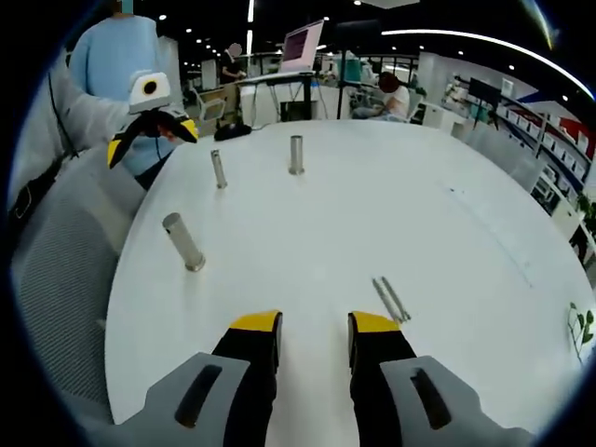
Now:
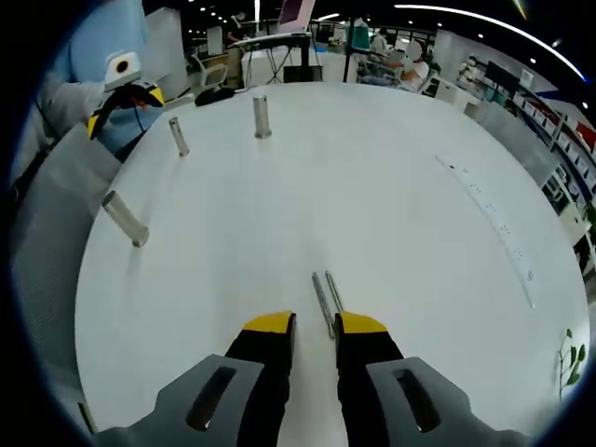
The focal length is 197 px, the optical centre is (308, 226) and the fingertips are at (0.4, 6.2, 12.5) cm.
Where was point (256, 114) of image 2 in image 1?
[292, 152]
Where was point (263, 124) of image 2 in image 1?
[297, 162]
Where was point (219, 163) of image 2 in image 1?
[264, 196]
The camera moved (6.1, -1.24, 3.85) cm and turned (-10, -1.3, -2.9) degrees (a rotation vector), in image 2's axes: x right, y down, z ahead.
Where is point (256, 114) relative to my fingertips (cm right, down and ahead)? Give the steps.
Same point in image 1: (292, 152)
Lens distortion: too large to triangulate
Estimated depth ≈ 23.6 cm
Right of the camera ≈ -7.3 cm
Down from the camera ≈ -15.7 cm
Offset = (right, down, depth) − fingertips = (-7.3, -15.7, 23.6) − (0.4, 6.2, 12.5) = (-7.7, -21.9, 11.1) cm
Between the fingers? no
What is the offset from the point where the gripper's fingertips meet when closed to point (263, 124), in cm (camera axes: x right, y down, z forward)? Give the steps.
Same point in image 1: (297, 162)
Lens distortion: too large to triangulate
Estimated depth ≈ 24.8 cm
Right of the camera ≈ -6.5 cm
Down from the camera ≈ -14.5 cm
Offset = (right, down, depth) − fingertips = (-6.5, -14.5, 24.8) − (0.4, 6.2, 12.5) = (-6.9, -20.7, 12.3) cm
Between the fingers? no
